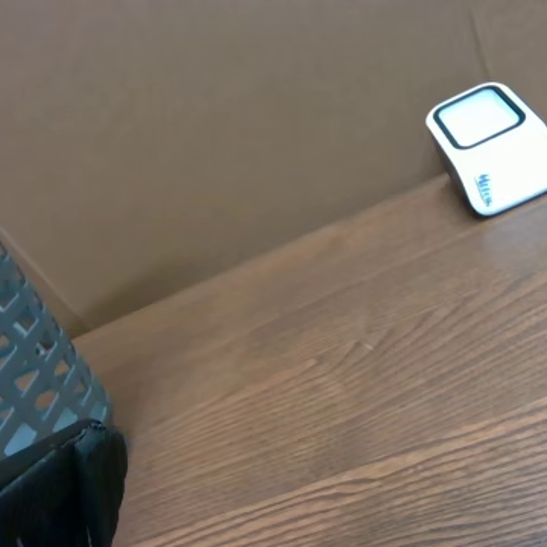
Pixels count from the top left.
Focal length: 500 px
Estimate depth: the scanner @ (494, 148). I need it in cm. No need to be exact. Number only. -> 45
Planning a pinch grasp on the scanner @ (494, 148): how wide is it in cm? No need to be exact. Number only. -> 9
